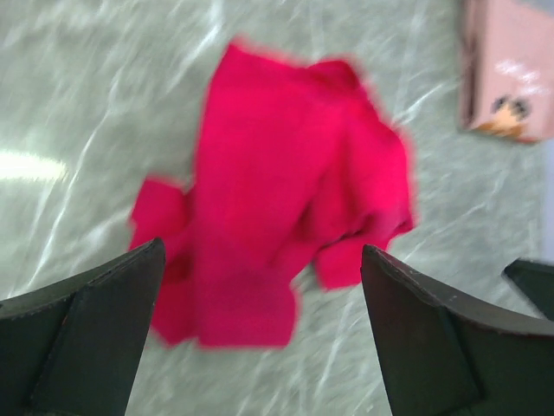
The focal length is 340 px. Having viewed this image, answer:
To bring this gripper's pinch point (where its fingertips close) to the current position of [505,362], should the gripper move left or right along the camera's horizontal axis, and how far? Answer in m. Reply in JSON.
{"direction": "right", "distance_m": 0.044}

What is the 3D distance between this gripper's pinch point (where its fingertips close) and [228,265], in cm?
8.2

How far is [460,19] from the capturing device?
0.47m

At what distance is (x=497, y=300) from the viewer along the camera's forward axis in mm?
527

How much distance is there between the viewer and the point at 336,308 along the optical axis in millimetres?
359

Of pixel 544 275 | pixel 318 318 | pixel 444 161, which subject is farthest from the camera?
pixel 444 161

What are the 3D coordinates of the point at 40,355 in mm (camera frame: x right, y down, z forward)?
(-50, 31, 72)

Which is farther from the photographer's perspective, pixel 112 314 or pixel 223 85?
pixel 223 85

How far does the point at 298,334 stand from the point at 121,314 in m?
0.25

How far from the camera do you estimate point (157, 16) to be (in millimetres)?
267

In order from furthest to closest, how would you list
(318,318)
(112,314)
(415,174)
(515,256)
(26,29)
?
(515,256), (415,174), (318,318), (26,29), (112,314)

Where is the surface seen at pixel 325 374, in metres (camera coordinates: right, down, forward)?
(0.053, 0.172, 0.352)

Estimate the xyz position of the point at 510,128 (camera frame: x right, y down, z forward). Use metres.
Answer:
(0.339, -0.118, 0.484)

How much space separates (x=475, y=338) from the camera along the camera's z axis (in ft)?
0.21

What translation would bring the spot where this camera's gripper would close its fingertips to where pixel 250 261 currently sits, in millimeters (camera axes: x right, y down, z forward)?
(-11, 17, 83)

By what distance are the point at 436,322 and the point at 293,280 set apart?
0.845ft

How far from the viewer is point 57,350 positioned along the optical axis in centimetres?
7.7

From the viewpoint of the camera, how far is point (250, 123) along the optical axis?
24.2 cm

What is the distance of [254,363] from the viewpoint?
310 mm

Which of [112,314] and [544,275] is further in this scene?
[544,275]

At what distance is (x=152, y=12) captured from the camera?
0.27 metres

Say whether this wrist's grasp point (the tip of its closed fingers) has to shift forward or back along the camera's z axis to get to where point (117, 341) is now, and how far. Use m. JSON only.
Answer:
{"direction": "back", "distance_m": 0.044}

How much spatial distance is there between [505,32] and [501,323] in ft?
1.79

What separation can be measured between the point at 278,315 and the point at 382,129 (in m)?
0.16

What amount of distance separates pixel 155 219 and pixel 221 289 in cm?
7.8

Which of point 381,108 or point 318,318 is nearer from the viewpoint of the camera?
point 318,318

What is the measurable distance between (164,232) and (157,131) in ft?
0.27
